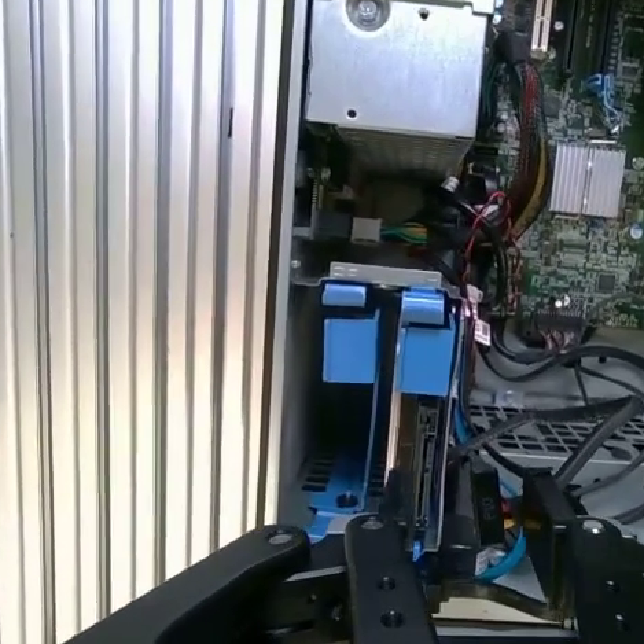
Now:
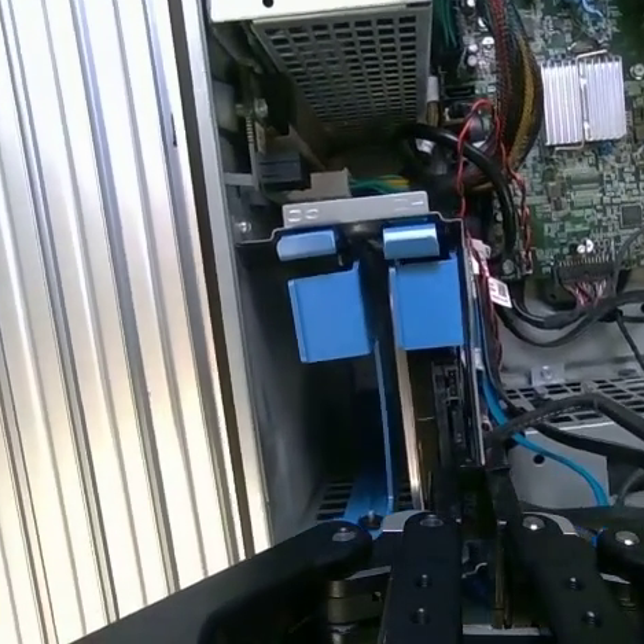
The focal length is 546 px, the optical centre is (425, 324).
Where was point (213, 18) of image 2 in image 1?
[307, 118]
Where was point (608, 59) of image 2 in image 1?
[615, 149]
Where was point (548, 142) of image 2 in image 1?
[551, 208]
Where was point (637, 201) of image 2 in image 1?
[614, 271]
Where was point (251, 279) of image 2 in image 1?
[297, 312]
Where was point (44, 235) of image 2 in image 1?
[102, 195]
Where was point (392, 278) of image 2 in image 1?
[401, 333]
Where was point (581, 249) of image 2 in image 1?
[558, 303]
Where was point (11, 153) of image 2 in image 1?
[85, 117]
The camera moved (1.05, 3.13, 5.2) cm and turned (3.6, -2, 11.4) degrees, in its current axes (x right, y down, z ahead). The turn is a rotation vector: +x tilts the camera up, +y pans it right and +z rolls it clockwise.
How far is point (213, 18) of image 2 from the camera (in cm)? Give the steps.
In image 1: (307, 118)
Lens distortion: small
With the camera's turn undone = (307, 118) rotated by (-3.6, 2, -11.4) degrees = (295, 182)
Disparity in y = 182 - 18 = 164 px
Pixels from centre = 182 - 324 = -142 px
Depth = (focal length * move down - pixels from centre * move ahead) / disparity = (546 * 3.13 - (-142) * 5.2) / 164 = (1708.98 - (-738.4)) / 164 = 2447.38 / 164 = 14.9 cm
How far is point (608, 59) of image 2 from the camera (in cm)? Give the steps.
In image 1: (615, 149)
Lens distortion: small
With the camera's turn undone = (615, 149) rotated by (-3.6, 2, -11.4) degrees = (598, 149)
Disparity in y = 149 - 59 = 90 px
Pixels from centre = 149 - 324 = -175 px
Depth = (focal length * move down - pixels from centre * move ahead) / disparity = (546 * 3.13 - (-175) * 5.2) / 90 = (1708.98 - (-910)) / 90 = 2618.98 / 90 = 29.1 cm
